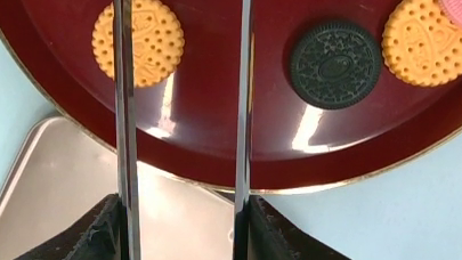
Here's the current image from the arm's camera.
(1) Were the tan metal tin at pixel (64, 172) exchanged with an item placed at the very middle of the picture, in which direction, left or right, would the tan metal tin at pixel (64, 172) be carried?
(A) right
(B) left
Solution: A
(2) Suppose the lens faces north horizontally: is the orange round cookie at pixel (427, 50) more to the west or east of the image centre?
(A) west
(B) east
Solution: B
